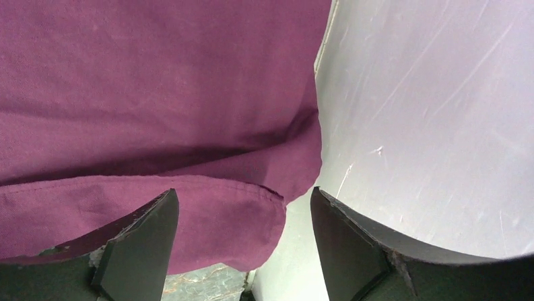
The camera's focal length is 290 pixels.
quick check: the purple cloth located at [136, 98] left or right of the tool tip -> Left.
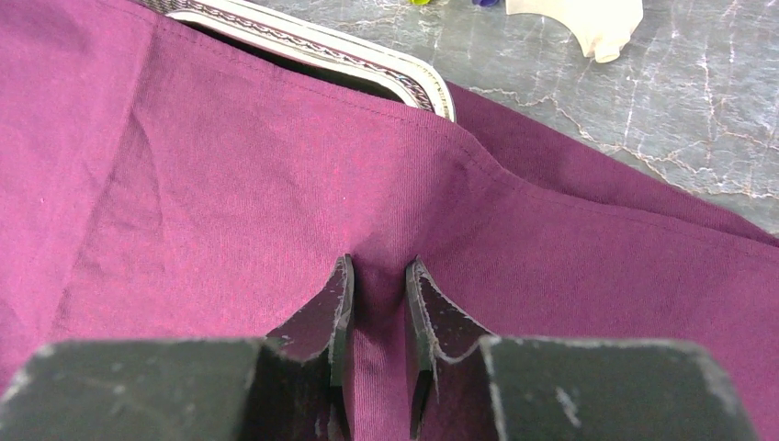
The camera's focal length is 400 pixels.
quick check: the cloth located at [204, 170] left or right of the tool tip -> Left.
